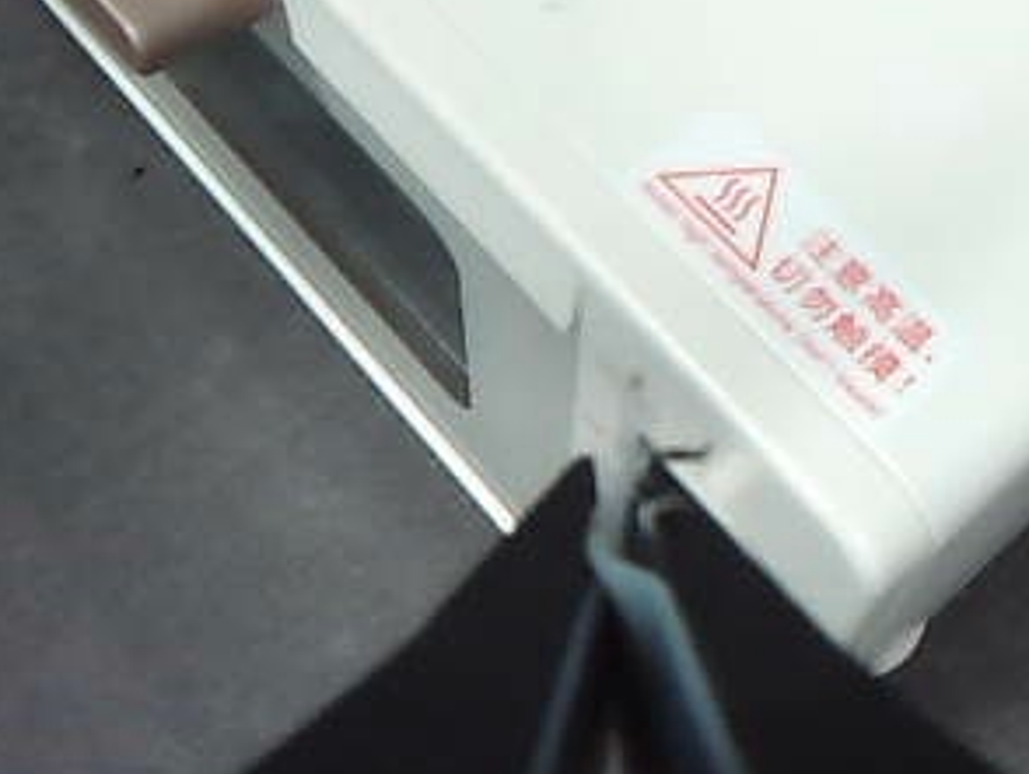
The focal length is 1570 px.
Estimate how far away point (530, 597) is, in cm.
10.1
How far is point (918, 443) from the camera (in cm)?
22.0
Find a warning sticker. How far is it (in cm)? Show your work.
Location: (810, 281)
Edge pixels: (672, 144), (922, 394)
Span in pixels = √((922 - 672)² + (394 - 144)²) = 354 px
Real span ≈ 5.3 cm
Distance = focal length · real span / span in pixels = 1570 · 5.3 / 354 = 23.5 cm
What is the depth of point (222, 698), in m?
0.391
